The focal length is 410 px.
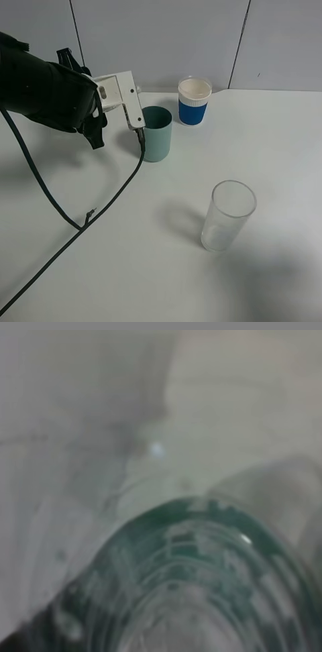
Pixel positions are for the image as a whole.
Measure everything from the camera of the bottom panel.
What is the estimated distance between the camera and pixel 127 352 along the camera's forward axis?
9.87 inches

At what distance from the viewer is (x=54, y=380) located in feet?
0.843

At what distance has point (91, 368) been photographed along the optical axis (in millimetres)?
253

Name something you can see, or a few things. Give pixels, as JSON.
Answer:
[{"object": "drink", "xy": [197, 585]}]

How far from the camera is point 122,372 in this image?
25.0 centimetres

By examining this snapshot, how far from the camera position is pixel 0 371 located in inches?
10.38

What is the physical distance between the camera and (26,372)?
0.261 meters

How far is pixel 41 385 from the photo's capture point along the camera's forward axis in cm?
25.8

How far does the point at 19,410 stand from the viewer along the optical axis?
258 mm

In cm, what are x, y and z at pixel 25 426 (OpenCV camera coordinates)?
(-8.3, -4.0, 25.6)

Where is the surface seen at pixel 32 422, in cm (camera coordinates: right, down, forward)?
(-7.9, -4.2, 25.6)
